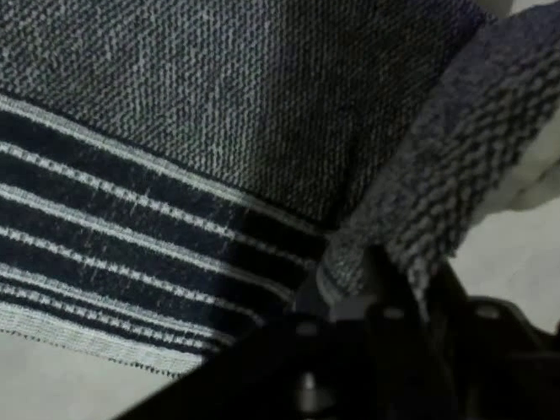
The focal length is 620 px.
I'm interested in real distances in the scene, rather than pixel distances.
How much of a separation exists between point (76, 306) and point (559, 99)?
0.814 feet

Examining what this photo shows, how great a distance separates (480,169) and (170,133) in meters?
0.171

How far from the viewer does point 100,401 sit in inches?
13.91

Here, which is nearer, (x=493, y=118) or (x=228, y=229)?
(x=493, y=118)

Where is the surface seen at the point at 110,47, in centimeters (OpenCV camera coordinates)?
(-7.4, -7.1, 27.3)

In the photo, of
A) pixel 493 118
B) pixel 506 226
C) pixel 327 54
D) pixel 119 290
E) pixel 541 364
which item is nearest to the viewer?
pixel 541 364

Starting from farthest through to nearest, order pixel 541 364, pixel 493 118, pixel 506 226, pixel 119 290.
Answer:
1. pixel 506 226
2. pixel 119 290
3. pixel 493 118
4. pixel 541 364

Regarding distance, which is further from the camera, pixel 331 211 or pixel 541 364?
pixel 331 211

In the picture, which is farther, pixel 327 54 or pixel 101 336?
pixel 101 336

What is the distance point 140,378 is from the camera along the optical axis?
0.353 metres

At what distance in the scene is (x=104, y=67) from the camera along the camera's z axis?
0.275m

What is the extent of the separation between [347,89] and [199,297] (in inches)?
5.16

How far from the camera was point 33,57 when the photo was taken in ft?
0.882

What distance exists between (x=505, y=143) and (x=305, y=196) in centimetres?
17.0

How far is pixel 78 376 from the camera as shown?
13.57 inches

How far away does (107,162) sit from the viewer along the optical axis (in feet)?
0.949

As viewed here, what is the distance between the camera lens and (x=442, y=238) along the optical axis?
15.5 cm

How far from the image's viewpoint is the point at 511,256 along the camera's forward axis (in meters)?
0.377

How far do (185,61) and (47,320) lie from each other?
14.6 cm

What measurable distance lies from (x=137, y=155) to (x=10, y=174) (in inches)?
2.21

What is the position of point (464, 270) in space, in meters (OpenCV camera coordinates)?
(0.112, 0.037, 0.373)

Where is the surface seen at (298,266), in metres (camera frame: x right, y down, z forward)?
(0.010, 0.030, 0.329)

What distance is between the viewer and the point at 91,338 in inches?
12.63
